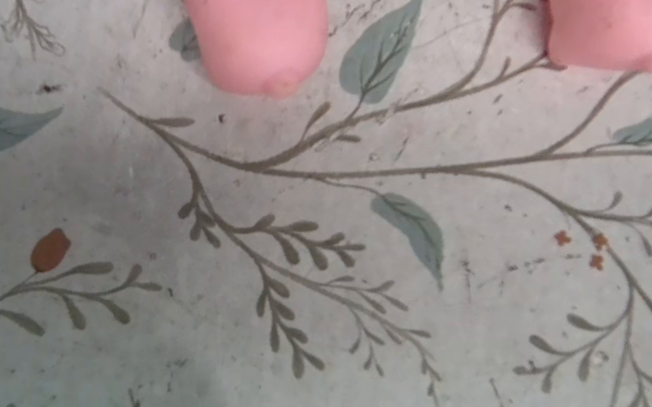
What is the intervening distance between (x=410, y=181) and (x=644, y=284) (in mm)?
65

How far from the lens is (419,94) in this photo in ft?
0.474

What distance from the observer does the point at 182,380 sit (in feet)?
0.392

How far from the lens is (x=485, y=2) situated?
15.2 cm

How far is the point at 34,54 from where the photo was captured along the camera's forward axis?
4.70 inches

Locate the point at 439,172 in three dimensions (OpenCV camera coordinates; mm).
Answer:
(27, -6, 143)

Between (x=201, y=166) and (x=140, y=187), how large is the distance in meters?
0.016

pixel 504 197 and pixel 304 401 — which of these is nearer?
pixel 304 401

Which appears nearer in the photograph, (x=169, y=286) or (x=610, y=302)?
(x=169, y=286)

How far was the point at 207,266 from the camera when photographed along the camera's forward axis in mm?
125

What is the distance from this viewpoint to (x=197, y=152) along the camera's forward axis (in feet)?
0.418

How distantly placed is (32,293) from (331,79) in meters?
0.091

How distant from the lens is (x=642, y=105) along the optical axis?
0.160m

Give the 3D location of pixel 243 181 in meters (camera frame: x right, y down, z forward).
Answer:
(-0.021, -0.005, 0.130)

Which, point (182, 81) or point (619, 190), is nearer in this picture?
point (182, 81)

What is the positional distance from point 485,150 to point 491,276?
3.0cm

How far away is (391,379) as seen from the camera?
0.438ft

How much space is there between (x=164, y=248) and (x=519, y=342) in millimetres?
93

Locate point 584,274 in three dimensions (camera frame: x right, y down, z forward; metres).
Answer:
(0.063, 0.018, 0.150)

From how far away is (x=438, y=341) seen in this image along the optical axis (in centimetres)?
13.8

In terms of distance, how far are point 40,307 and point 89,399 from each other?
0.081 ft
